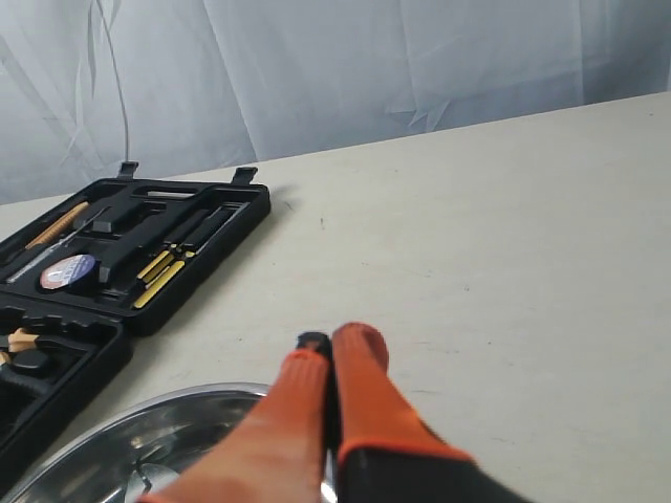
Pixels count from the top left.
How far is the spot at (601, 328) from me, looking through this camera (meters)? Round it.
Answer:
about 0.34 m
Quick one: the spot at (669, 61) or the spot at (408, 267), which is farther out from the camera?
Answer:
the spot at (669, 61)
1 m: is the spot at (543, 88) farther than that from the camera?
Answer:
nope
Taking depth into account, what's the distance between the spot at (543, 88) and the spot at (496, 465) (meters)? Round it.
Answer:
about 0.55 m
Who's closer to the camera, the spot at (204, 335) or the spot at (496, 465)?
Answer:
the spot at (496, 465)
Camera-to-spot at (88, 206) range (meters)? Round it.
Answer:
about 0.62 m
